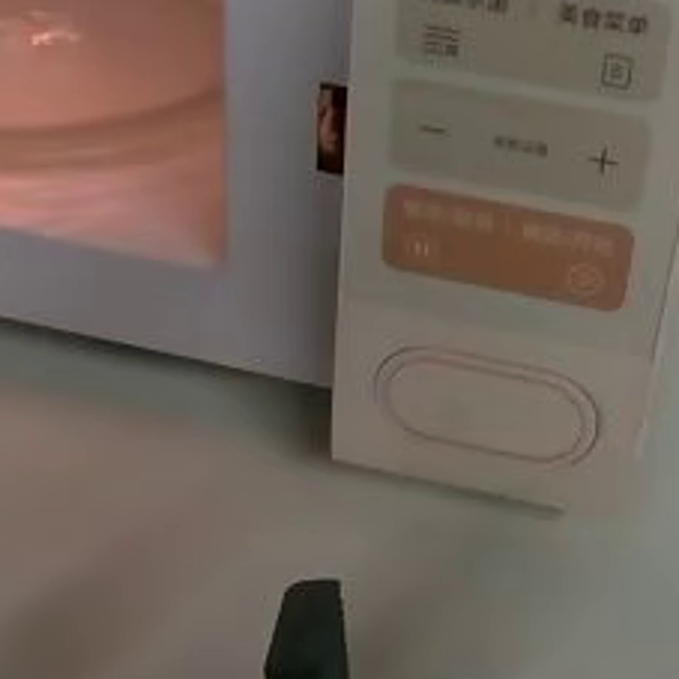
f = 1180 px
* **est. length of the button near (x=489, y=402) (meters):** 0.057
